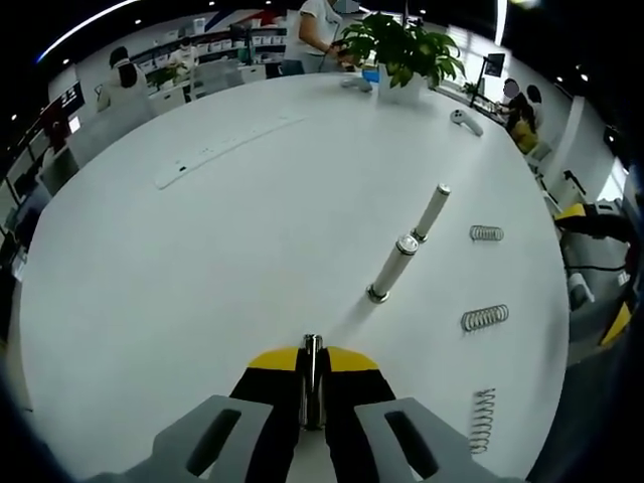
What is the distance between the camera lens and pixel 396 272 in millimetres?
115

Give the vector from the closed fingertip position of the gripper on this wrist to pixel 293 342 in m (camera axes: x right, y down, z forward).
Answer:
(-0.018, 0.001, 0.010)

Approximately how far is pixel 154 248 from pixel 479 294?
30.9 cm

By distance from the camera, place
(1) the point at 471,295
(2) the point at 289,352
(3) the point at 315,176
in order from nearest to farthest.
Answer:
(2) the point at 289,352 → (1) the point at 471,295 → (3) the point at 315,176

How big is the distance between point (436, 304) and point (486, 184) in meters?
0.282

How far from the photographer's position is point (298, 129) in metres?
0.322

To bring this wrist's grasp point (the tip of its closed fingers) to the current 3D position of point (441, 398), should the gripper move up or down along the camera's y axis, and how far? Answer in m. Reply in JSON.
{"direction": "down", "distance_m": 0.043}

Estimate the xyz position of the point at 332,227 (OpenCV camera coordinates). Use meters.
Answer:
(0.014, -0.019, 0.185)

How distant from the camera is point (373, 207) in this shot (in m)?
0.204

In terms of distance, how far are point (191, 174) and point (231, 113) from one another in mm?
284

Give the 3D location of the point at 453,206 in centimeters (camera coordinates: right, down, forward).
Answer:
(16.7, -5.2, 21.6)

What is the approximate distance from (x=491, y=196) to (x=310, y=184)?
0.944 feet

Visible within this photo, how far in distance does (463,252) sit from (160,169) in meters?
0.423

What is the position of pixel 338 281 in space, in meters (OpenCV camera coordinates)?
(0.016, 0.023, 0.154)

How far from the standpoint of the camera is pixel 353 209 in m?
0.201

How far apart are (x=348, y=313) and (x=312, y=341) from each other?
3.3cm

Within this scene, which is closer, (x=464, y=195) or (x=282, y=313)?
(x=282, y=313)

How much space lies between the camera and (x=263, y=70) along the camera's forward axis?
6.832 ft

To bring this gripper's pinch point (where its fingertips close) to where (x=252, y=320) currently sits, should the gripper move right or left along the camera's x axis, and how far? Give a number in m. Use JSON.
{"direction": "left", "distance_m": 0.047}

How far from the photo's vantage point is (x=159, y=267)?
0.500 feet

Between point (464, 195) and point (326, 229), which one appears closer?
point (326, 229)

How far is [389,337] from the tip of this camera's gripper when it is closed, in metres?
0.048

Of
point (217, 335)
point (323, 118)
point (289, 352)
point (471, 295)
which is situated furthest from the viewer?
point (323, 118)

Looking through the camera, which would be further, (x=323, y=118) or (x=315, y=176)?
(x=323, y=118)

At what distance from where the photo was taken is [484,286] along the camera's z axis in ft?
0.498

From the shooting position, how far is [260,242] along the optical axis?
17.3cm

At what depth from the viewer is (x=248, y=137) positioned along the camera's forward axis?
0.300m
